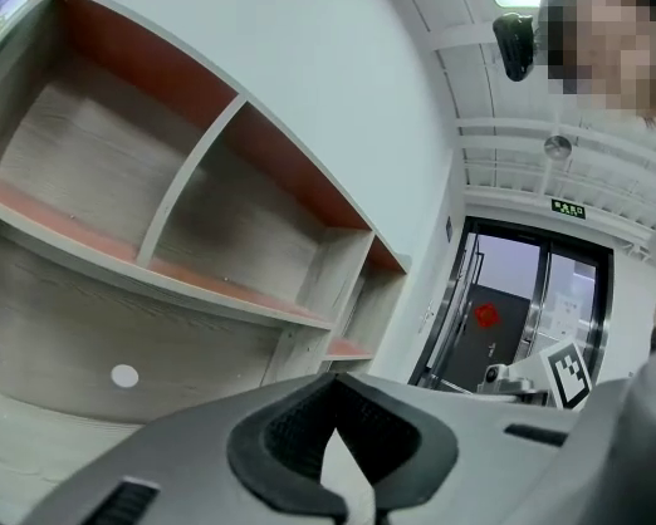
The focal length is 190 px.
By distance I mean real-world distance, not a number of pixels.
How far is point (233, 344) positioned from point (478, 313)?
3.441 metres

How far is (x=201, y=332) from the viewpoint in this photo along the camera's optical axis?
289 mm

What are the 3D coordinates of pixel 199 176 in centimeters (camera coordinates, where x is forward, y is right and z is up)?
(25.4, -19.8, 13.7)

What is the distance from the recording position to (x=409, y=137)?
683 mm

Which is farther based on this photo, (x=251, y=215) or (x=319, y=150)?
(x=319, y=150)

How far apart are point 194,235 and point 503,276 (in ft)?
10.466

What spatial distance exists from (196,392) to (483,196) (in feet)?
8.417

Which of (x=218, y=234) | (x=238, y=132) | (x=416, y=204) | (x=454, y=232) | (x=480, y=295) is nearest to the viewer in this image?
(x=238, y=132)

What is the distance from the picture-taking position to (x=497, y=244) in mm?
1978

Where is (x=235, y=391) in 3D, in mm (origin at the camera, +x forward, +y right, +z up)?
(345, -212, -284)

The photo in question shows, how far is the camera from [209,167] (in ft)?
0.856

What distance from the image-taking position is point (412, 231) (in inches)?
34.11

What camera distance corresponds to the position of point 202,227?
0.273 meters

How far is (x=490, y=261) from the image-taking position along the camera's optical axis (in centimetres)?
211.1

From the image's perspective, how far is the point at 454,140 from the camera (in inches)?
48.11

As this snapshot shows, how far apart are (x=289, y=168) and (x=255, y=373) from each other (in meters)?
0.433

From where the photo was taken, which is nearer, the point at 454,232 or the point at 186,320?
the point at 186,320

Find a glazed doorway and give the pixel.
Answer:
(513, 305)
